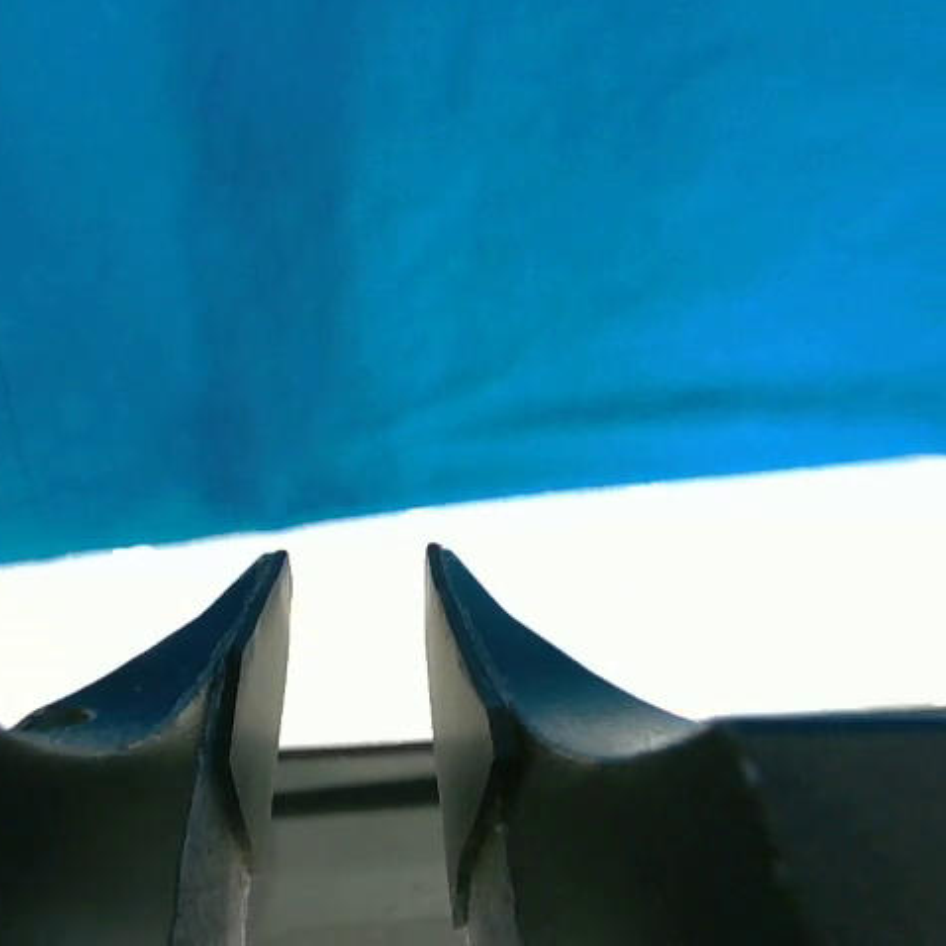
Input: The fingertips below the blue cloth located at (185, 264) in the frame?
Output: yes
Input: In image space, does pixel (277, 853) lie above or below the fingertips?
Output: below
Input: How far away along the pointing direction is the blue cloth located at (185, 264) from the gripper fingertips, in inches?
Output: 1.2
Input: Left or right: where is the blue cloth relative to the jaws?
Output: left
